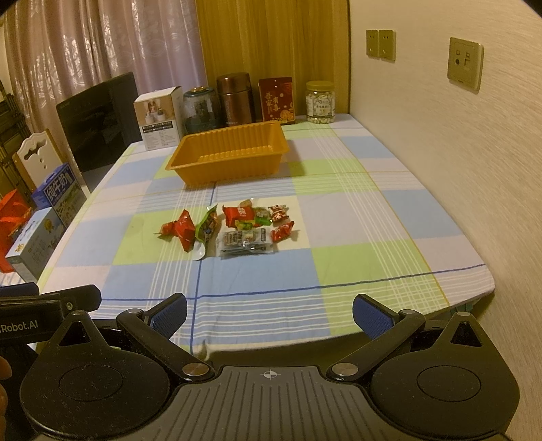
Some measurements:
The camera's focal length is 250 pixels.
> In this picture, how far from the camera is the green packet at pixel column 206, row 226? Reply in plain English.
The distance from the camera to the green packet at pixel column 206, row 226 comes out to 41.3 centimetres.
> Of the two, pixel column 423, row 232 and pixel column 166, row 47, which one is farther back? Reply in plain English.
Of pixel column 423, row 232 and pixel column 166, row 47, the more distant from the viewpoint is pixel column 166, row 47.
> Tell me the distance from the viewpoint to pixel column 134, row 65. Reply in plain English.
Relative to the camera, pixel column 134, row 65 sits at a depth of 134.3 centimetres.
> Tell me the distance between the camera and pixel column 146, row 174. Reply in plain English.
The z-distance from the camera to pixel column 146, row 174 is 65.0 centimetres.
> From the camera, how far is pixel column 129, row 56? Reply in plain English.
Relative to the camera, pixel column 129, row 56 sits at a depth of 129.4 centimetres.
